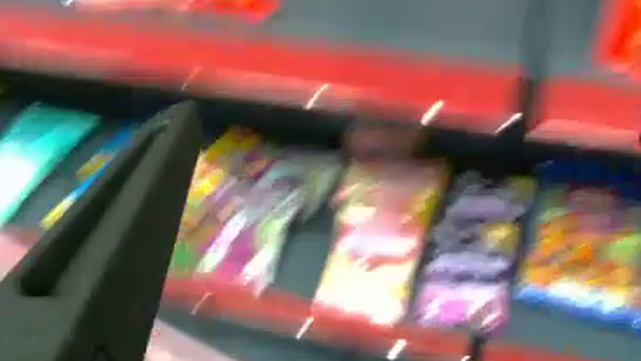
What distance separates the spot at <79, 98> from the camera in m? -> It's about 1.018 meters away.
need distance the spot at <79, 98> to the spot at <532, 206>
[m] -> Close to 0.770 meters.
What depth would a depth sensor at the camera report for the spot at <319, 190> in m? -> It's about 0.843 meters away.
What's the distance to the spot at <469, 253> from the camera position in m? -> I'd estimate 0.741 meters.
What's the spatial distance between the spot at <319, 190> and the spot at <377, 131> in m? -> Around 0.129 meters.
The spot at <377, 131> closer than 0.4 meters to the lens? -> no
